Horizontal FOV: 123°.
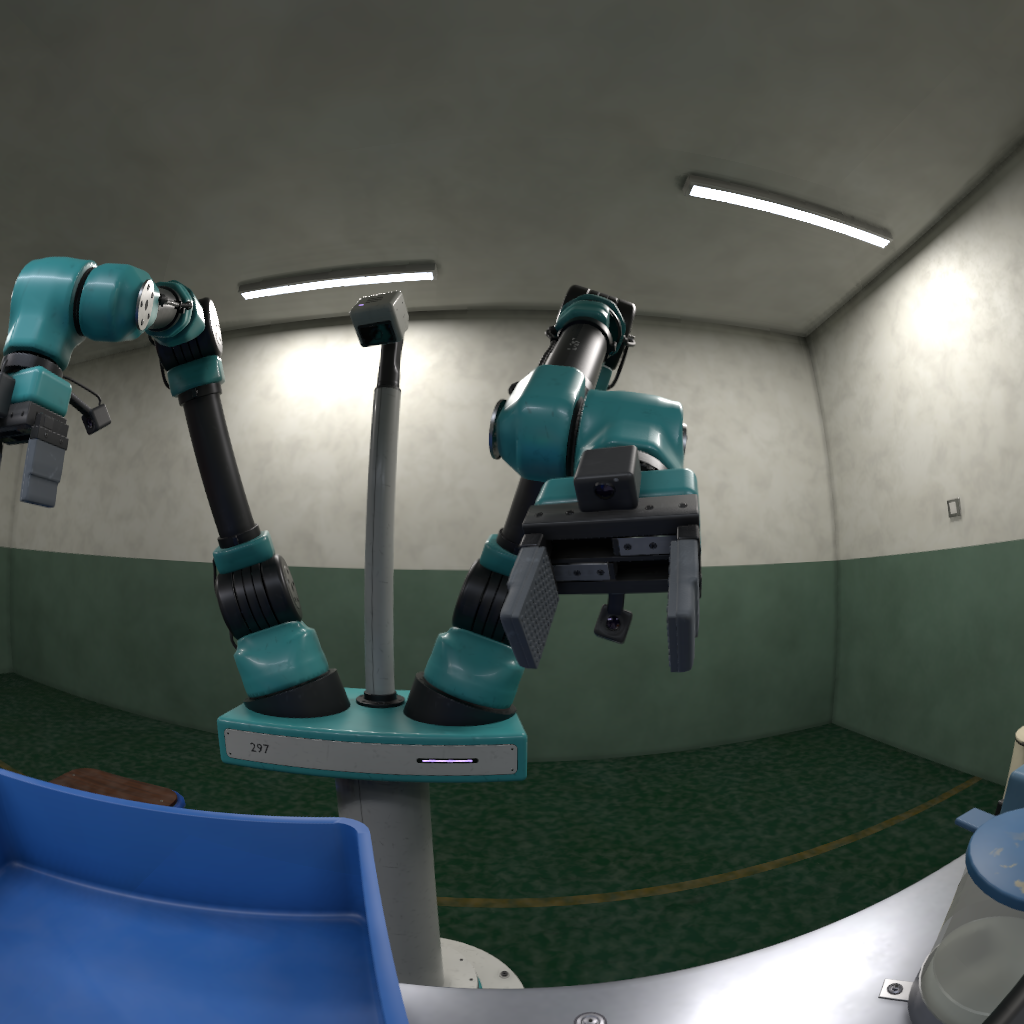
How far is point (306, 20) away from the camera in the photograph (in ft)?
2.692

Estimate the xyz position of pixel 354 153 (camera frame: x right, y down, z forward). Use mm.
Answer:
(-639, -1454, 1482)

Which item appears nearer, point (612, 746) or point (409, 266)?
point (409, 266)

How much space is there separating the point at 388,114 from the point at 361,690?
1890 millimetres

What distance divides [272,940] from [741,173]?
2.488 metres

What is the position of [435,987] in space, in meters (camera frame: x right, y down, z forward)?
(-0.052, 0.324, 0.207)

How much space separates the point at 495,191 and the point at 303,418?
172.3cm

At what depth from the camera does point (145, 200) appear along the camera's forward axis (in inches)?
56.08

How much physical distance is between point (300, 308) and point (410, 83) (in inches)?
70.12

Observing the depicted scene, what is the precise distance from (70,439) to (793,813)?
17.110ft

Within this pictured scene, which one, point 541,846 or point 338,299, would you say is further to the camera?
point 338,299

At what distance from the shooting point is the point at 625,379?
9.040 ft

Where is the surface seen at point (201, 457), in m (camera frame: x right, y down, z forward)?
(-0.503, -0.088, 0.657)

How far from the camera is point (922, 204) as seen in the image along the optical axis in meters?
1.337

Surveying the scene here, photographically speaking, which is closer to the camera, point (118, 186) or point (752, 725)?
point (118, 186)

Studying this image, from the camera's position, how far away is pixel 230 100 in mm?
1065

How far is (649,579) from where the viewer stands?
256mm

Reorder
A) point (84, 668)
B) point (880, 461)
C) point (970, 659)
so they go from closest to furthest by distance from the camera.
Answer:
point (970, 659) < point (880, 461) < point (84, 668)

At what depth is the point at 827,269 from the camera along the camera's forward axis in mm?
2054

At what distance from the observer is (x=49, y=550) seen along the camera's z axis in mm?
2516

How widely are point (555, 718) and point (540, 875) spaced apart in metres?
1.178

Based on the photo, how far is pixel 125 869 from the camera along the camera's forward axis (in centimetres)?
21.8

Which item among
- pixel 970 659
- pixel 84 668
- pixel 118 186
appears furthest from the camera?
pixel 84 668
